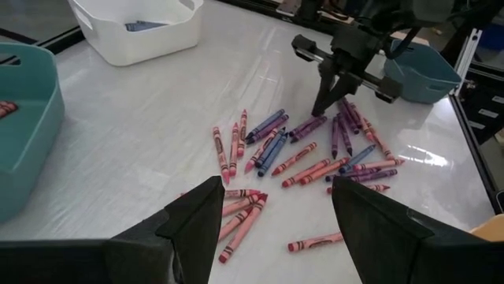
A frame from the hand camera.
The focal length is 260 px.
### Where do I need to move, side to side and up and down, to be pointing at the teal bin @ 28,79? Answer in mm. A rough figure will do. Just the number. Positive means left and up.
+311, +22

### Which direction along each gripper axis, and how far, to get the fingertips on the white bin @ 127,47? Answer in mm. A rough figure will do. Just the number. Use signs: + is left and up and forward.
+228, +63, +364

### Is the separation between the red crayon @ 312,146 and the tool tip below 500 mm? Write 1 for yes and 0 for no.
1

### What distance is the blue crayon @ 357,158 from the robot's fingertips? Answer in mm. A rough figure will do. Just the number.
321

### How much more forward travel do the fingers need to be level with the teal bin @ 28,79? Answer in mm. A rough figure will do. Just the number.
247

